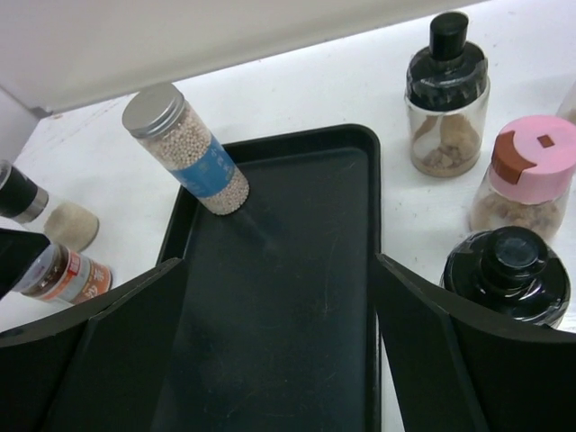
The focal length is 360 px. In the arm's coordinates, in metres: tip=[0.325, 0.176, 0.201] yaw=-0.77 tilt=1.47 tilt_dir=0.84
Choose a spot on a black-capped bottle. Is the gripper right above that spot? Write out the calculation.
Black-capped bottle: at (502, 269)
Where the gripper would land: (364, 356)
Offset right in the image ~ 0.090 m
Offset up in the image ~ 0.001 m
Image right, in the arm's axes = (cos(yaw), sin(yaw)) = (cos(-0.77), sin(-0.77)) = (0.718, -0.696)
Image up, in the arm's axes = (-sin(yaw), cos(yaw)) = (0.696, 0.718)
Move = offset right * image right + offset up * image up = 0.090 * (0.718, -0.696) + 0.001 * (0.696, 0.718) = (0.065, -0.062) m
Target = tip + move = (0.325, 0.176) + (0.065, -0.062) = (0.390, 0.114) m
Distance to move = sqrt(0.065**2 + (-0.062)**2) = 0.090 m
Lined up (within 0.02 m)? 0.090 >= 0.02, so no
